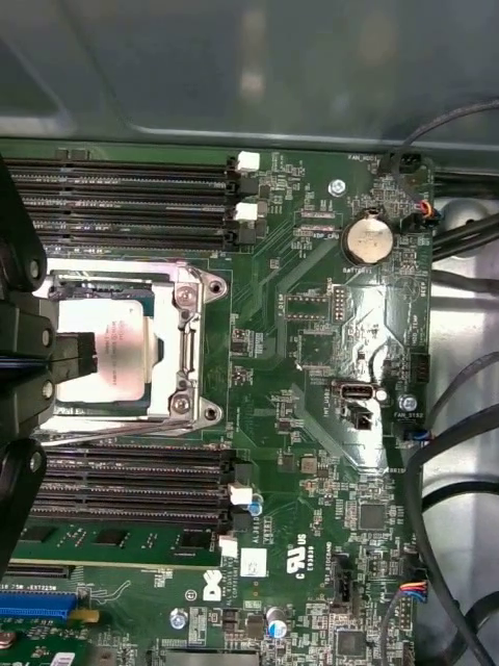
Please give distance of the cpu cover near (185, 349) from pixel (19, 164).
Straight line: 10.9 cm.
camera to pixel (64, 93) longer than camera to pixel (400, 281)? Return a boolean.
False
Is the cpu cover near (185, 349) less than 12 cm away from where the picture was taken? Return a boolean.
False
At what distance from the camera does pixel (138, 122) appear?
16.8 cm from the camera.
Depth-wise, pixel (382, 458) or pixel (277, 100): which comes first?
Pixel (277, 100) is closer to the camera.
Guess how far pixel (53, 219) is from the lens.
Roughly 18.0 cm.
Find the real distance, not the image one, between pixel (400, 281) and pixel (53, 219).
My estimate is 15.6 cm.
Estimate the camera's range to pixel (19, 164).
17.9 cm.
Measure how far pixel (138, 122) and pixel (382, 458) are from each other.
My estimate is 17.8 cm.
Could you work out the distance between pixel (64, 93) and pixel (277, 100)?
About 7.8 cm, straight-line.
